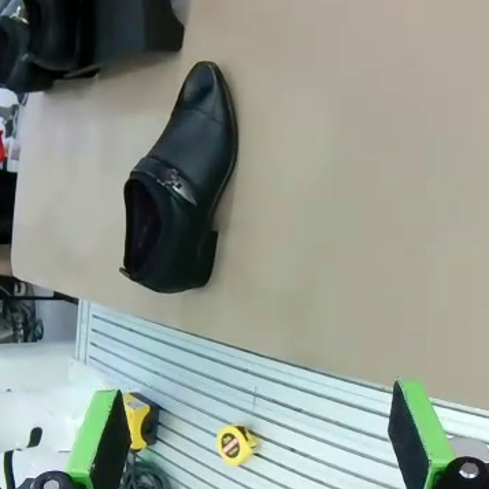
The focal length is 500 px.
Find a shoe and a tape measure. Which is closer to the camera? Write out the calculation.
Shoe: pixel (173, 189), depth ≈ 52.6 cm
Tape measure: pixel (237, 443), depth ≈ 70.6 cm
Compare the depths: 52.6 < 70.6
Closer to the camera: shoe
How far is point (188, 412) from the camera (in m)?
0.809
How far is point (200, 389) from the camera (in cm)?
78.9
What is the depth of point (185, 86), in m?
0.576
